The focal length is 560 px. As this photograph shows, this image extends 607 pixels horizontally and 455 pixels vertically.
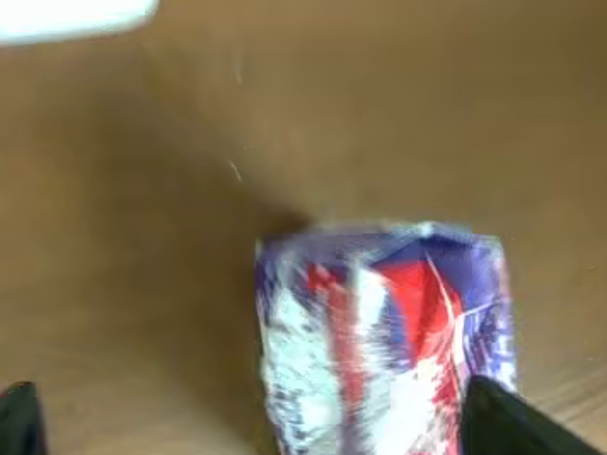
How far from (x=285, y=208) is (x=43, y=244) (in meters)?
0.124

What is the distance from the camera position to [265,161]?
0.970 ft

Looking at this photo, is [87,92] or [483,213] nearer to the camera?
[87,92]

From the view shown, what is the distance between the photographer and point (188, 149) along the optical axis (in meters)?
0.276

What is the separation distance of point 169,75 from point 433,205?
17.5 centimetres

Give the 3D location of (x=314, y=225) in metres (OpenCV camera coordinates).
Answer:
(0.005, -0.001, 0.307)

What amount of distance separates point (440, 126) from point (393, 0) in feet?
0.272

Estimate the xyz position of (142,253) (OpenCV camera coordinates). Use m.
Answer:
(-0.078, 0.012, 0.263)

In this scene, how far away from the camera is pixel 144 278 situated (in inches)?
10.32

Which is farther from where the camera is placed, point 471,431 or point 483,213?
point 483,213

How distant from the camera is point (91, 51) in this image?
25.6 cm

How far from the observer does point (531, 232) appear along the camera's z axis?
15.06 inches

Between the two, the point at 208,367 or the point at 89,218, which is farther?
the point at 208,367

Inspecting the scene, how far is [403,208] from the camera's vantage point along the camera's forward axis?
1.099 ft

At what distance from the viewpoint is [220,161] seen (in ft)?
0.931

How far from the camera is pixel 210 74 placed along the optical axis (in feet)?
0.931

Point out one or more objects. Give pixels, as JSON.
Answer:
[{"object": "packet", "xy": [382, 367]}]

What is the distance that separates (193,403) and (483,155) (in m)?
0.236
